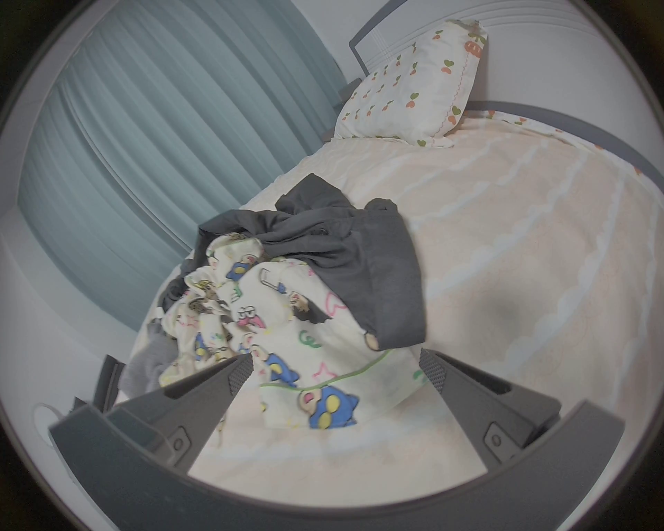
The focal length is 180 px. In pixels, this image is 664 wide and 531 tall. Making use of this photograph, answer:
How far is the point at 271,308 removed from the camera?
183mm

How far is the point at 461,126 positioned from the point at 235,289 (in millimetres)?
547

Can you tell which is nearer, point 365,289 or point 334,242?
point 365,289

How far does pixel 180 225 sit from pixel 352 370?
157.6cm

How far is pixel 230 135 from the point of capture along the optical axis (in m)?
0.90

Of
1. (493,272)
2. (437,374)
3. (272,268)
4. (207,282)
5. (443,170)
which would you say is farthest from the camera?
(207,282)

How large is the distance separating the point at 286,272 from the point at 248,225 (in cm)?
11.8

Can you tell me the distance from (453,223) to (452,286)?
7.9cm

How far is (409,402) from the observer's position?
0.10 metres

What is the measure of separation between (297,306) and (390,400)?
0.390 feet

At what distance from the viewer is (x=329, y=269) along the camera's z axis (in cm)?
16.8

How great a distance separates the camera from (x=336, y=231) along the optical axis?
18.1 centimetres

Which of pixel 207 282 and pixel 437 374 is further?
pixel 207 282

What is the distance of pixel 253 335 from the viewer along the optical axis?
16.8 centimetres

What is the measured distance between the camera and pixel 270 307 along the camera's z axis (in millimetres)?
184

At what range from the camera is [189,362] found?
0.19 metres

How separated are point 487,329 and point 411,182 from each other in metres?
0.23

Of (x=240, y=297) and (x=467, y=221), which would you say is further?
(x=240, y=297)

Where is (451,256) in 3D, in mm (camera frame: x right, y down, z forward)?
(112, -8, 147)

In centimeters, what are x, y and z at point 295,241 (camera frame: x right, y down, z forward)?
(-4.2, -2.8, 20.6)

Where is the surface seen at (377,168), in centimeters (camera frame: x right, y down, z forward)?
(9.1, -19.3, 32.3)

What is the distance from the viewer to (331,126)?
3.655 feet

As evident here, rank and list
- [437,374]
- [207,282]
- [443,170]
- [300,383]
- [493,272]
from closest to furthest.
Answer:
1. [437,374]
2. [493,272]
3. [300,383]
4. [443,170]
5. [207,282]
